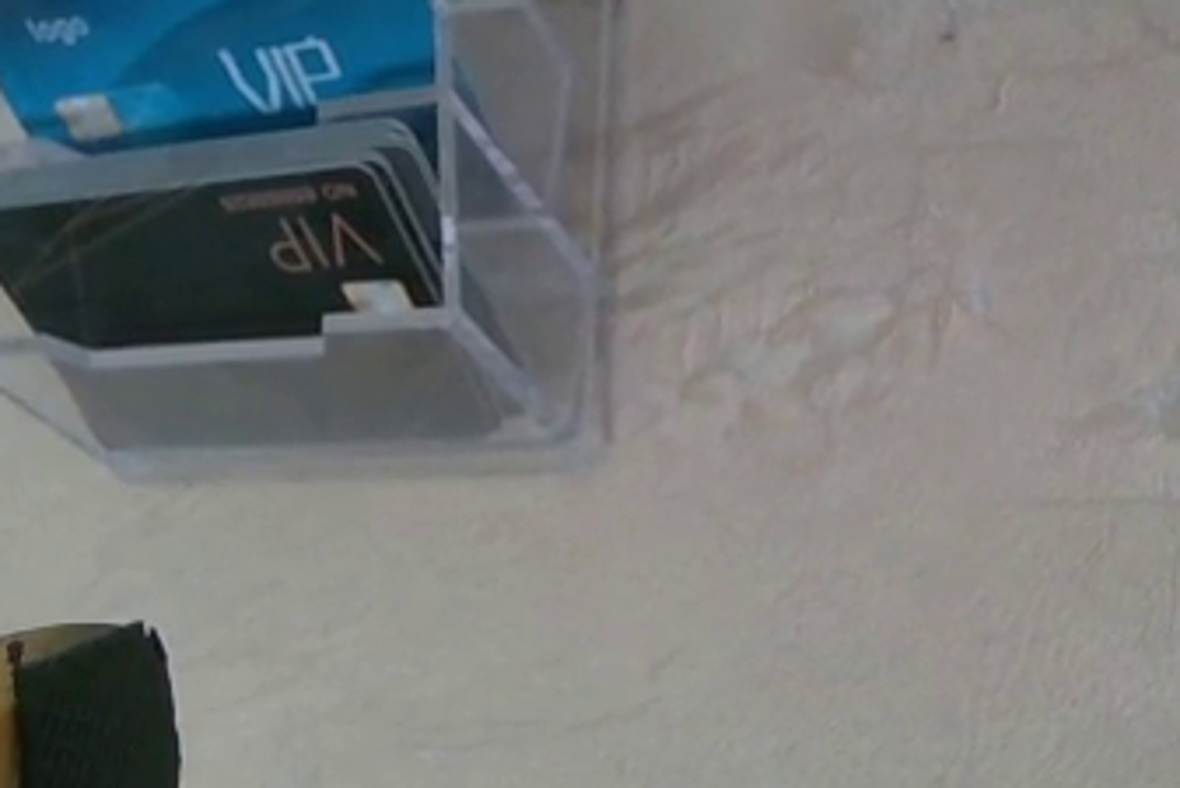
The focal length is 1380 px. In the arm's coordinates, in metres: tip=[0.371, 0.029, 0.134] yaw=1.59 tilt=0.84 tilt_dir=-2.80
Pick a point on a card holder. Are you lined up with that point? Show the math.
Card holder: pixel (530, 99)
Going straight down, the gripper lands at: (1048, 669)
Gap right in the image ≈ -0.085 m
Gap up in the image ≈ 0.096 m
Image right, in the arm's axes = (cos(yaw), sin(yaw)) = (cos(1.59), sin(1.59)) = (-0.019, 1.000)
Image up, in the arm's axes = (-sin(yaw), cos(yaw)) = (-1.000, -0.019)
Move = gap right * image right + gap up * image up = -0.085 * (-0.019, 1.000) + 0.096 * (-1.000, -0.019) = (-0.094, -0.087) m
Goal = tip + move = (0.371, 0.029) + (-0.094, -0.087) = (0.277, -0.058) m
Length of the move = sqrt((-0.094)^2 + (-0.087)^2) = 0.128 m
Lined up (within 0.02 m)? 0.128 >= 0.02, so no
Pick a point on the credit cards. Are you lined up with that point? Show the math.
Credit cards: pixel (190, 47)
Going straight down, the gripper lands at: (1048, 669)
Gap right in the image ≈ -0.126 m
Gap up in the image ≈ 0.095 m
Image right, in the arm's axes = (cos(yaw), sin(yaw)) = (cos(1.59), sin(1.59)) = (-0.019, 1.000)
Image up, in the arm's axes = (-sin(yaw), cos(yaw)) = (-1.000, -0.019)
Move = gap right * image right + gap up * image up = -0.126 * (-0.019, 1.000) + 0.095 * (-1.000, -0.019) = (-0.093, -0.128) m
Goal = tip + move = (0.371, 0.029) + (-0.093, -0.128) = (0.278, -0.099) m
Length of the move = sqrt((-0.093)^2 + (-0.128)^2) = 0.158 m
Lined up (within 0.02 m)? 0.158 >= 0.02, so no
